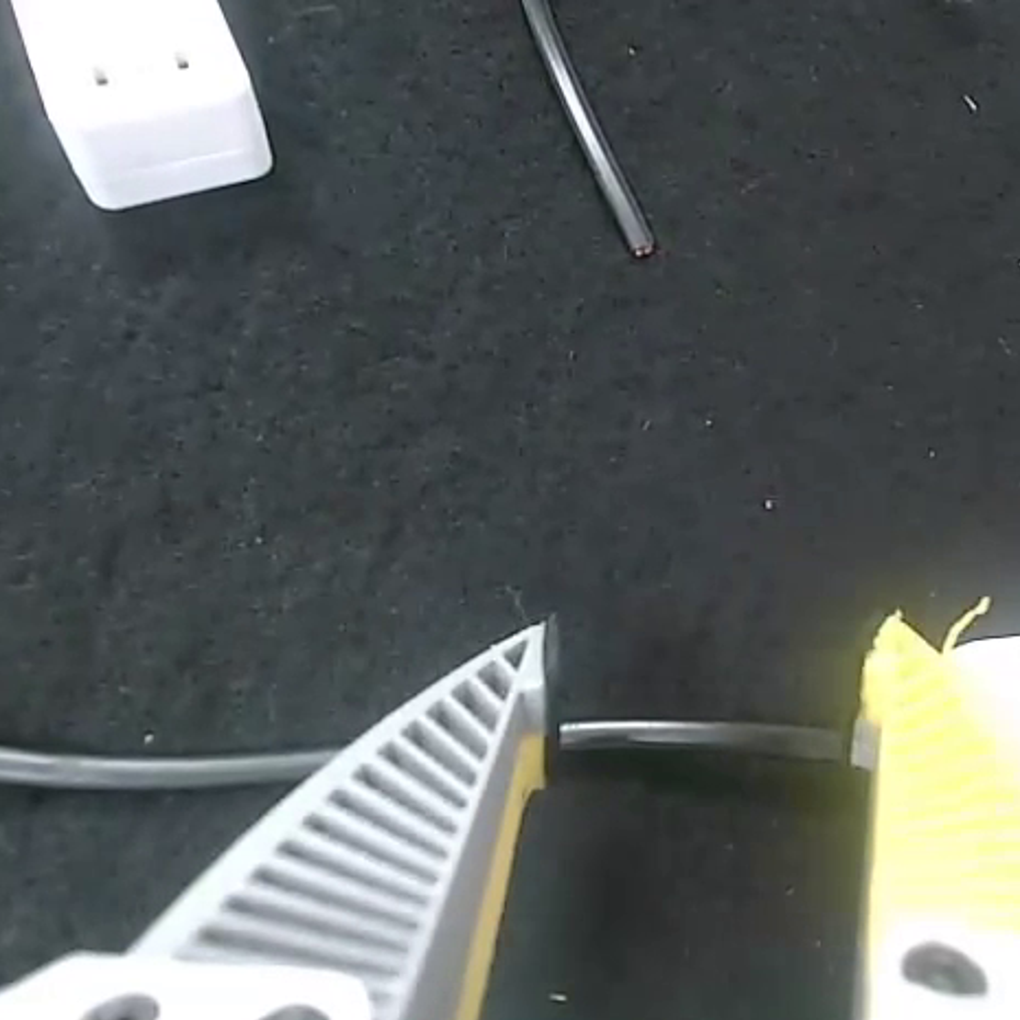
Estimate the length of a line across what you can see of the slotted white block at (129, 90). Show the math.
Real size ~ 3.0 cm
Edges: (48, 113), (240, 59)
Apparent size = sqrt((240 - 48)**2 + (113 - 59)**2) = 199 px
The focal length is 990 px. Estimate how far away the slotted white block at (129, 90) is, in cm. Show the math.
Distance from the camera = focal length * real size / apparent size = 990 * 3.0 / 199 = 14.9 cm
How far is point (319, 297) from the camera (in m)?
0.17
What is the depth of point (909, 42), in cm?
22.2
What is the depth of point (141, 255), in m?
0.17
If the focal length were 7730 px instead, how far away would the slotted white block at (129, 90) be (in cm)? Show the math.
Distance from the camera = focal length * real size / apparent size = 7730 * 3.0 / 199 = 116.5 cm
